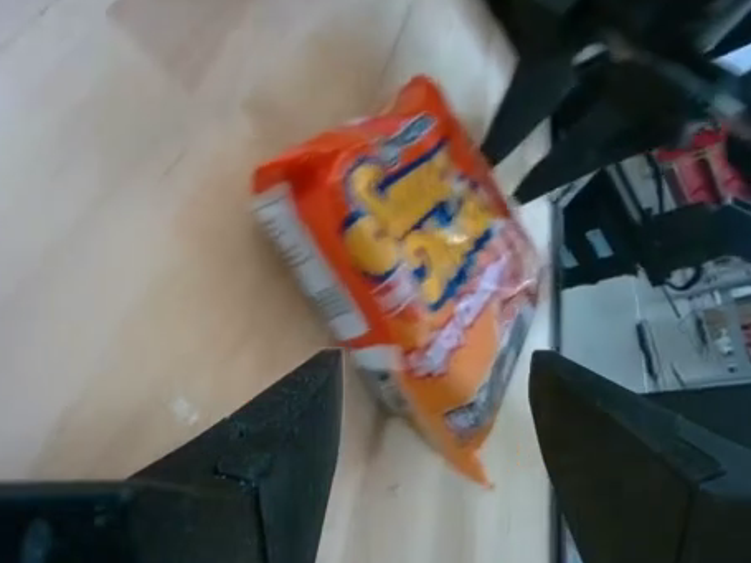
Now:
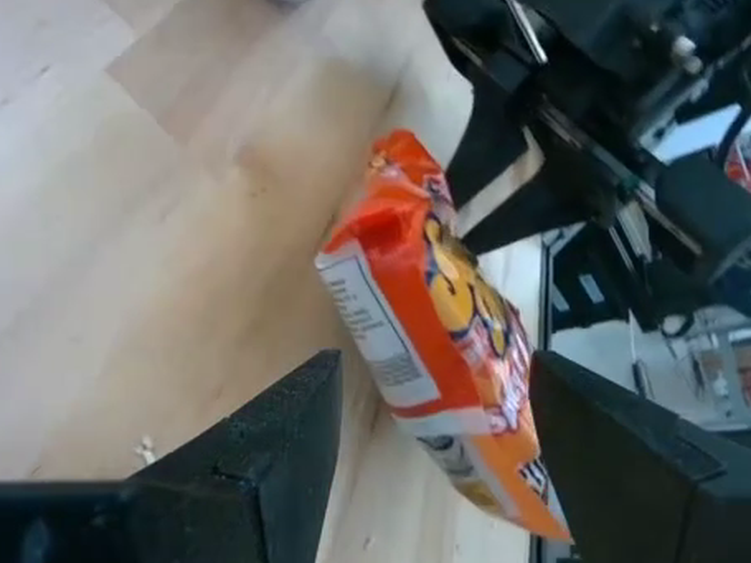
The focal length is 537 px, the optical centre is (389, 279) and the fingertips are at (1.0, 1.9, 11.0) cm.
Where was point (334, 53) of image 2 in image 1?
[332, 6]
